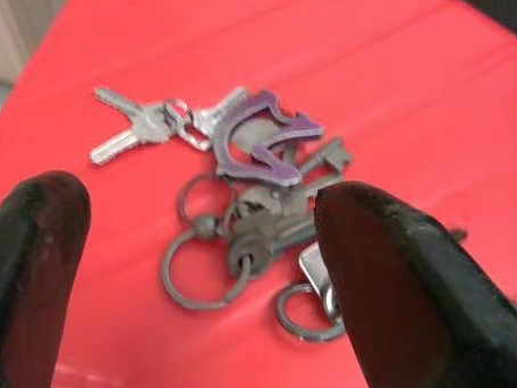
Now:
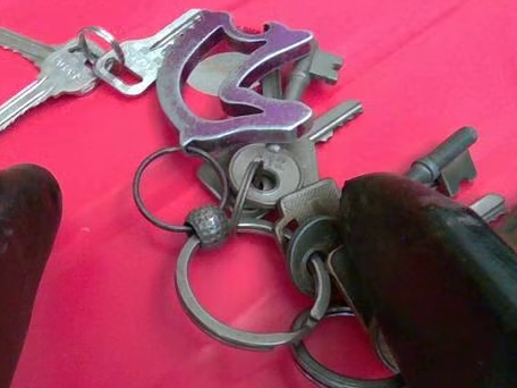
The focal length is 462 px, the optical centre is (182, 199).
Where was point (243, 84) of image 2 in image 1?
[268, 148]
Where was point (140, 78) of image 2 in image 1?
[205, 137]
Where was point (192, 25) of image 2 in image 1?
[239, 100]
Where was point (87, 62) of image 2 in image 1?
[166, 121]
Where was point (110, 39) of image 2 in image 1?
[186, 108]
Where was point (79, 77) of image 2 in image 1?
[161, 131]
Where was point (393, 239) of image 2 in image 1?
on the gripper
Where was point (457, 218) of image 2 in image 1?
on the gripper
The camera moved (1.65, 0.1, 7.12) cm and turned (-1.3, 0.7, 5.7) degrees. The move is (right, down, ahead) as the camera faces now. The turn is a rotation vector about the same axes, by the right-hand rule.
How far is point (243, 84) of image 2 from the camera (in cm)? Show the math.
In image 1: (268, 148)
Lens distortion: small
With the camera's turn undone = (268, 148) rotated by (1.3, -0.7, -5.7) degrees = (256, 129)
Parallax in y = 129 - 84 = 45 px
Pixels from centre = 129 - 199 = -70 px
Depth = (focal length * move down - pixels from centre * move ahead) / parallax = (462 * 0.1 - (-70) * 7.12) / 45 = (46.2 - (-498.4)) / 45 = 544.6 / 45 = 12.1 cm
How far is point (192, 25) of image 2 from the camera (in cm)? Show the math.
In image 1: (239, 100)
Lens distortion: small
With the camera's turn undone = (239, 100) rotated by (1.3, -0.7, -5.7) degrees = (223, 84)
Parallax in y = 84 - 25 = 59 px
Pixels from centre = 84 - 199 = -115 px
Depth = (focal length * move down - pixels from centre * move ahead) / parallax = (462 * 0.1 - (-115) * 7.12) / 59 = (46.2 - (-818.8)) / 59 = 865 / 59 = 14.7 cm
